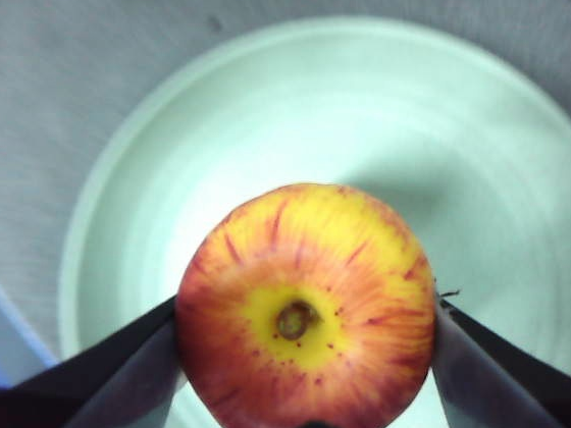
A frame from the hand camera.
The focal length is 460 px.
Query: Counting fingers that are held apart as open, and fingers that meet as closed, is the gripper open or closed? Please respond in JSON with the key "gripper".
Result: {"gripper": "open"}
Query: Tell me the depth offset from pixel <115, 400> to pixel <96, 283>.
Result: That's about 0.091 m.
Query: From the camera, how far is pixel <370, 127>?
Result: Somewhere near 0.181 m.
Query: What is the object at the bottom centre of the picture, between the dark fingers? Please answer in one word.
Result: Apple
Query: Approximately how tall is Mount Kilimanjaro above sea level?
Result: Mount Kilimanjaro rises approximately 5,895 metres above sea level.
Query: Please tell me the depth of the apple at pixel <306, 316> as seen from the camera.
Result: About 0.107 m.
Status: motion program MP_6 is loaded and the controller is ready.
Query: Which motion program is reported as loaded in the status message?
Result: Motion program MP_6
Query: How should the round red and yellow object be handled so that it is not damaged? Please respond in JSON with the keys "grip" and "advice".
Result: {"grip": "gentle but secure", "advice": "Hold it evenly from both sides and avoid squeezing hard or dropping it, as it may bruise."}
